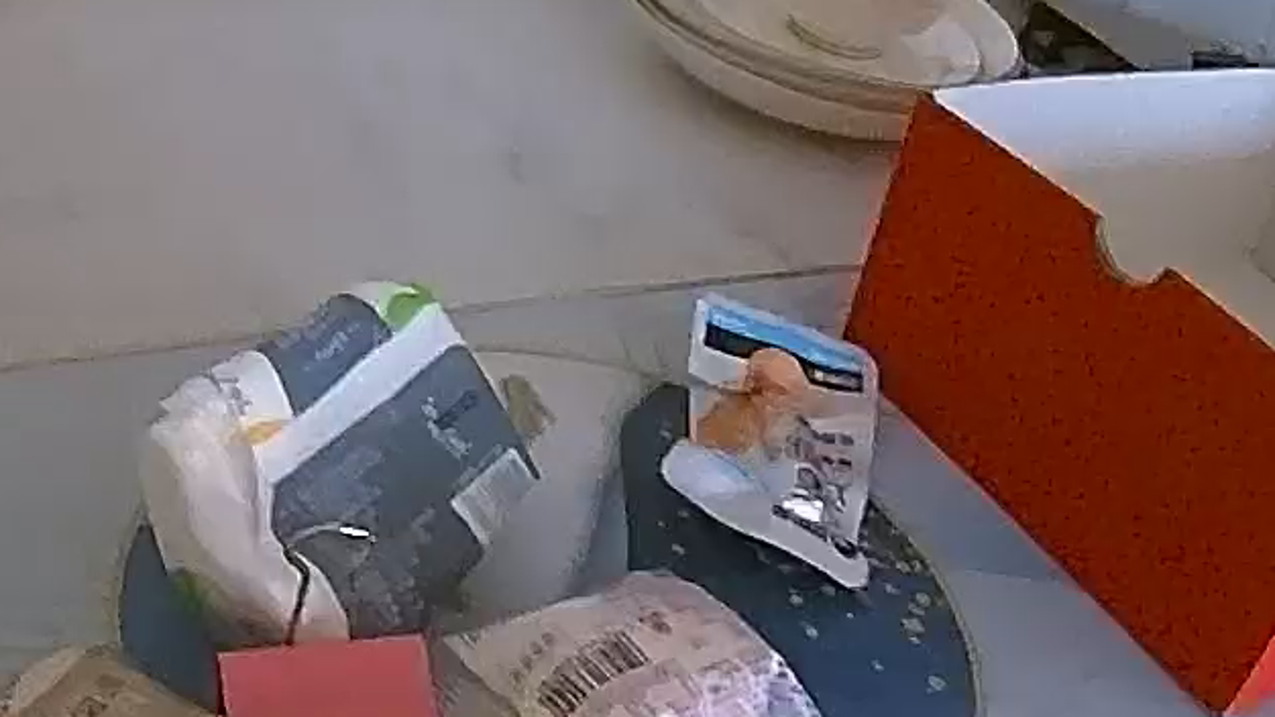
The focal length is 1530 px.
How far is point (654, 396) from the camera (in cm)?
52.8
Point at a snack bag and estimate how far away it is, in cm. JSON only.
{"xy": [646, 709], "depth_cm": 34.6}
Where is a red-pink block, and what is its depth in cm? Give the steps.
Position in the image: (330, 689)
Endpoints: (216, 705), (438, 688)
Size in pixels = √((438 - 216)² + (705 - 688)²) = 223 px
Physical size ≈ 5.4 cm
Distance from the camera = focal length · physical size / size in pixels = 1530 · 5.4 / 223 = 37.0 cm
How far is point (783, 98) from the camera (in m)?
0.675
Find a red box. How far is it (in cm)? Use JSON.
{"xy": [1237, 383], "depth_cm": 41.5}
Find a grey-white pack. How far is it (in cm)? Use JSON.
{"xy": [341, 465], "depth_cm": 40.4}
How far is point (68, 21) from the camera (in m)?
0.684
